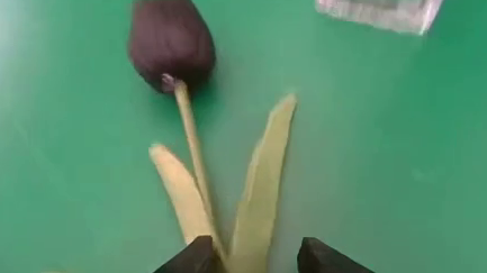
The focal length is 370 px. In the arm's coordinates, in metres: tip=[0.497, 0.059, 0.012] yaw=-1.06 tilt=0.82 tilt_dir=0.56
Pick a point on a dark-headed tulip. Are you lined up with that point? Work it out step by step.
Dark-headed tulip: at (172, 42)
Going straight down, the gripper lands at: (247, 263)
Offset right in the picture ≈ -0.025 m
Offset up in the picture ≈ 0.080 m
Picture right, in the arm's axes = (cos(yaw), sin(yaw)) = (cos(-1.06), sin(-1.06)) = (0.489, -0.872)
Picture up, in the arm's axes = (-sin(yaw), cos(yaw)) = (0.872, 0.489)
Move = offset right · picture right + offset up · picture up = -0.025 · (0.489, -0.872) + 0.080 · (0.872, 0.489) = (0.058, 0.061) m
Goal = tip + move = (0.497, 0.059) + (0.058, 0.061) = (0.555, 0.120) m
Distance to move = √(0.058² + 0.061²) = 0.084 m
Lined up (within 0.02 m)? 0.084 ≥ 0.02, so no
